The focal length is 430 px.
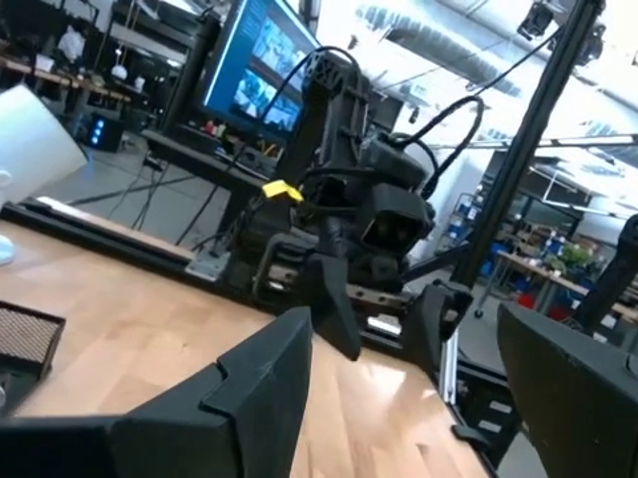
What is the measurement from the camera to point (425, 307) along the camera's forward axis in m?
0.332

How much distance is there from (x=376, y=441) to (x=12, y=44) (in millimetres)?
4631

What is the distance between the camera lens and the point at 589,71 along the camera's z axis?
153.45 inches

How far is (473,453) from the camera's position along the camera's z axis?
0.520m

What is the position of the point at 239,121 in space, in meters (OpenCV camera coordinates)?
(-0.245, -0.373, 1.397)

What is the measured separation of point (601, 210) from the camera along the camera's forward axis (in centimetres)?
462.8

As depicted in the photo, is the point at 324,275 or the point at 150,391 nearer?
the point at 324,275

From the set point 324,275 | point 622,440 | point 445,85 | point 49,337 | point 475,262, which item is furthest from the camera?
point 445,85

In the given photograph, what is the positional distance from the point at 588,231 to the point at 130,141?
5.212 metres

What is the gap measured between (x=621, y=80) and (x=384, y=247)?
15.446 ft

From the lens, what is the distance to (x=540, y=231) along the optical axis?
472.3 centimetres

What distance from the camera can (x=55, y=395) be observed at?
0.369 metres

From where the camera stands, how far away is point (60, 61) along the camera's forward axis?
13.959 feet

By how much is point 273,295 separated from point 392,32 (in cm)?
461.1

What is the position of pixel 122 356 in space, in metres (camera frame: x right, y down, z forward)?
(-0.197, 0.119, 0.455)

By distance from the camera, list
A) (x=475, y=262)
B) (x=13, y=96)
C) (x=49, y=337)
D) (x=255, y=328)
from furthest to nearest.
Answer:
(x=475, y=262), (x=255, y=328), (x=13, y=96), (x=49, y=337)

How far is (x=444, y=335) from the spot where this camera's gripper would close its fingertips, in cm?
29.8

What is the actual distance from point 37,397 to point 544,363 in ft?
1.307

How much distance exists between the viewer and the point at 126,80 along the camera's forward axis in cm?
477.2

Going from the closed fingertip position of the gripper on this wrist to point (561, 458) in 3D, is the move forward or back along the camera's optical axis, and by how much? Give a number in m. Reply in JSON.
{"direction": "back", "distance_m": 0.034}

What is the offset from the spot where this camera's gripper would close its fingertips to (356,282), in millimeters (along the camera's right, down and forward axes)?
(11, 15, 244)

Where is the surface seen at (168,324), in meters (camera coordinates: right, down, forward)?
(-0.186, 0.107, 0.555)

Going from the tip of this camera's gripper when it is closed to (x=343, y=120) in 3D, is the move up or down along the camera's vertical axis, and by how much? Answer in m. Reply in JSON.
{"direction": "up", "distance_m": 0.165}

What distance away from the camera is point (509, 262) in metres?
4.748

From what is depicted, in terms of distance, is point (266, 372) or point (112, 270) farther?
point (112, 270)

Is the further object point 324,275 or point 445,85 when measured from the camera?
point 445,85

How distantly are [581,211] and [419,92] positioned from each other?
2.287m
